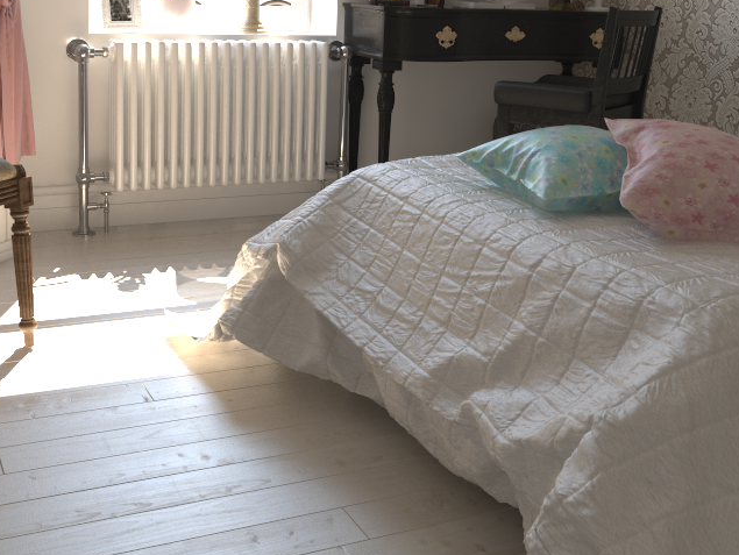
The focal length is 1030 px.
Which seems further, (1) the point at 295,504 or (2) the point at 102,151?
(2) the point at 102,151

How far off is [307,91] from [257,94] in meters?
0.20

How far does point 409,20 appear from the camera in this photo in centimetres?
358

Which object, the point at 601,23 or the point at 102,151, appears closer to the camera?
the point at 102,151

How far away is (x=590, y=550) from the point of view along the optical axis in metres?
1.25

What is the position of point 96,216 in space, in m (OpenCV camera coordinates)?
(-0.98, -0.22, 3.67)

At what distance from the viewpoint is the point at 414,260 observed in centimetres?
200

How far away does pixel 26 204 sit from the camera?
2.45 meters

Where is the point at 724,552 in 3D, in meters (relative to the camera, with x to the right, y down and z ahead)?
(0.41, 0.31, 1.24)

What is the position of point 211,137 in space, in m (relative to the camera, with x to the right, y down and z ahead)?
(-0.56, -0.50, 3.62)

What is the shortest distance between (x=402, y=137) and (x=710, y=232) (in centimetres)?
250

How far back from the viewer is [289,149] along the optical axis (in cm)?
377

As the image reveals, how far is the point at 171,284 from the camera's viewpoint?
3.07 meters

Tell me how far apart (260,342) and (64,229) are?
1641 mm

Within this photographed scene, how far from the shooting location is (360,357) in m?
2.20

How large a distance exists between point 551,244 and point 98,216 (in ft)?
7.69

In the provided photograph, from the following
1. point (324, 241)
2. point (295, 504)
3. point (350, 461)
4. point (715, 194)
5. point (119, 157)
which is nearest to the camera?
point (715, 194)

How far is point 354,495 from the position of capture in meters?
1.92

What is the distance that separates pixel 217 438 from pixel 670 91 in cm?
252

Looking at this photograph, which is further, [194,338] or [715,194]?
[194,338]

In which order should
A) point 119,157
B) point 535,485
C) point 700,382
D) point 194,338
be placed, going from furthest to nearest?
point 119,157, point 194,338, point 535,485, point 700,382

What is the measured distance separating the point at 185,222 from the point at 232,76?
1.89 ft

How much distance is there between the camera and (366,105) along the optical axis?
4.04 m
